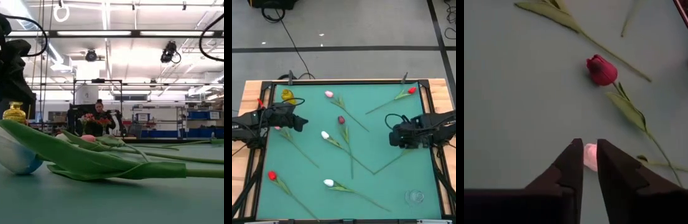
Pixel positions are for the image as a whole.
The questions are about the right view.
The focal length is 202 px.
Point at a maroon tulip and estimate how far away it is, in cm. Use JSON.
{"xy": [601, 70], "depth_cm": 26.8}
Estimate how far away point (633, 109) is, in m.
0.299
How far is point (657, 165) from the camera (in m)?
0.329
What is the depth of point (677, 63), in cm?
49.6
